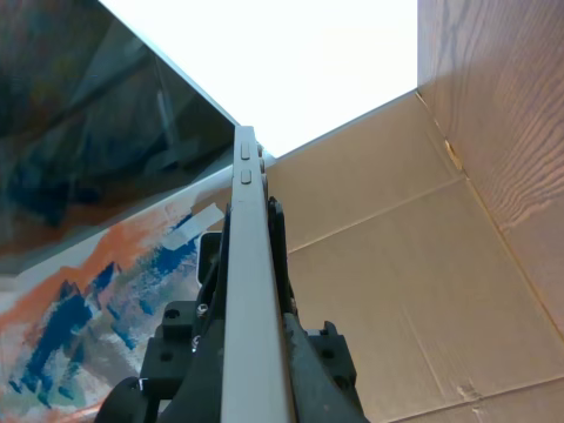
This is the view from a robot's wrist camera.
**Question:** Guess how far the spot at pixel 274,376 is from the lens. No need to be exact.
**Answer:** 0.07 m

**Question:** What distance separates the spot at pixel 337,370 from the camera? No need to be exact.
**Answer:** 0.19 m

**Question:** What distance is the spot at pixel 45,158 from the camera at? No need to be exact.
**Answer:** 1.03 m

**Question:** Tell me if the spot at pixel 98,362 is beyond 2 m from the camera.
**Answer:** no

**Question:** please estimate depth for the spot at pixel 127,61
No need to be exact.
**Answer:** 0.94 m

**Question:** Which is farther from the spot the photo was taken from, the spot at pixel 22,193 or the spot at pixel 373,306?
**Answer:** the spot at pixel 22,193

